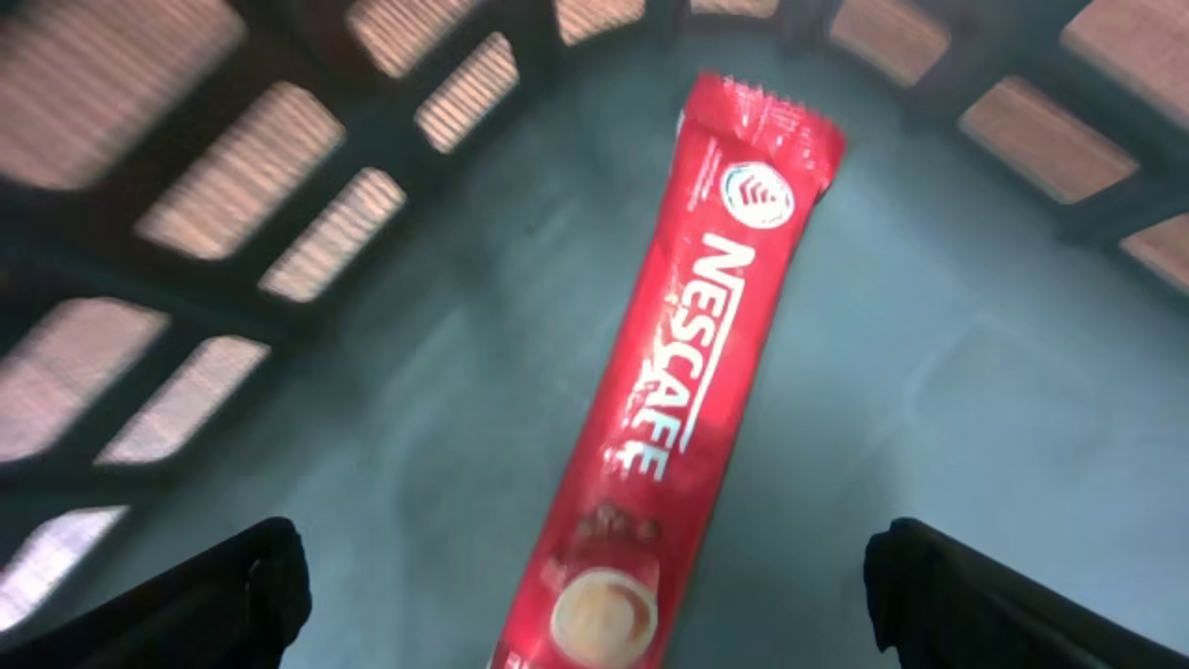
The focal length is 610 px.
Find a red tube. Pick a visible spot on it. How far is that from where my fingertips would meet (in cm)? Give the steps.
Where the fingertips would meet: pixel (589, 548), depth ≈ 9.5 cm
Red tube: pixel (591, 616), depth ≈ 10.8 cm
Forward = object depth − fingertip depth = 10.8 − 9.5 = 1.3 cm
Right of the fingertips ≈ 0.0 cm
Down from the fingertips ≈ 1.7 cm
Total distance = √(forward² + right² + down²) = √(1.3² + 0.0² + 1.7²) = 2.1 cm
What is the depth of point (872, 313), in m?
0.123
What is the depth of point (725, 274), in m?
0.114
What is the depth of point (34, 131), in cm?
16.1
